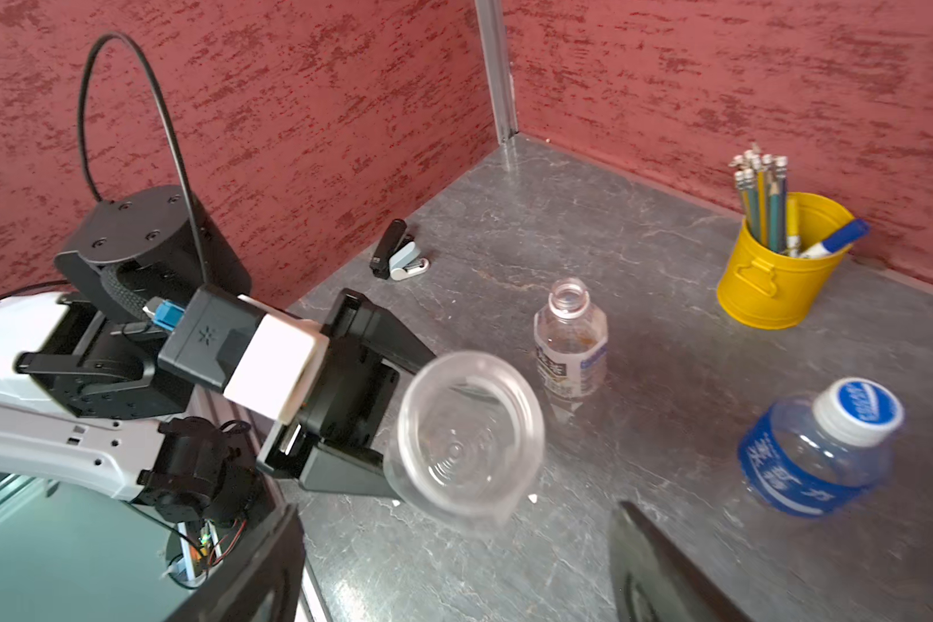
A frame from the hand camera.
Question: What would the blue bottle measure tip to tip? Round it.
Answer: 11 centimetres

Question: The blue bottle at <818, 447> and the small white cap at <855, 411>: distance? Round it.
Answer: 4 centimetres

